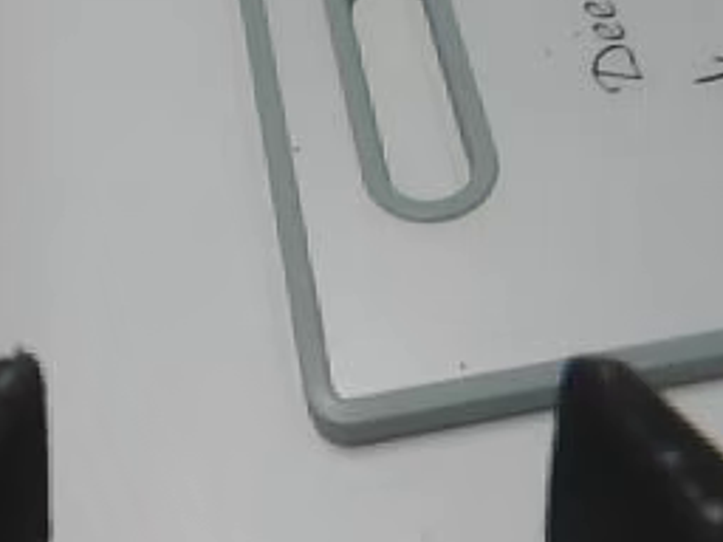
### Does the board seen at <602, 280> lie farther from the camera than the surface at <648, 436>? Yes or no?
Yes

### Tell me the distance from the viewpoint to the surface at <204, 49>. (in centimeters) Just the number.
43.7

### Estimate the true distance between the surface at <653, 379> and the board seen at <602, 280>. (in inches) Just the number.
1.1

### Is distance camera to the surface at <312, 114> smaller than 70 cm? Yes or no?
Yes

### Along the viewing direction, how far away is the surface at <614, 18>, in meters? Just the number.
0.425

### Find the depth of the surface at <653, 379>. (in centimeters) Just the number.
36.6

